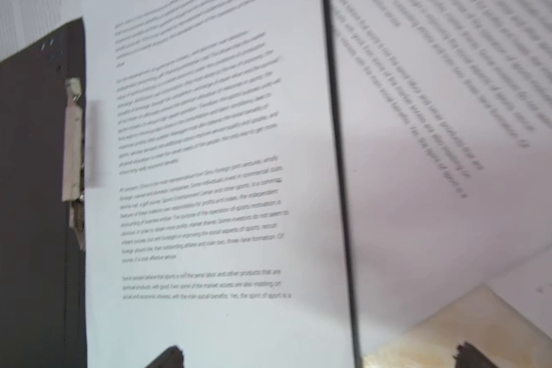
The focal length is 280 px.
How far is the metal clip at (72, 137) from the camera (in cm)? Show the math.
Real size ~ 11.9 cm
Edges: (72, 77), (73, 229)
Size in the image = sqrt((73 - 72)**2 + (229 - 77)**2) = 152 px
Distance from the camera = focal length * real size / size in the image = 280 * 11.9 / 152 = 21.9 cm
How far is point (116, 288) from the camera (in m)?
0.21
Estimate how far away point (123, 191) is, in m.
0.22
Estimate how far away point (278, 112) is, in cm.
17.2
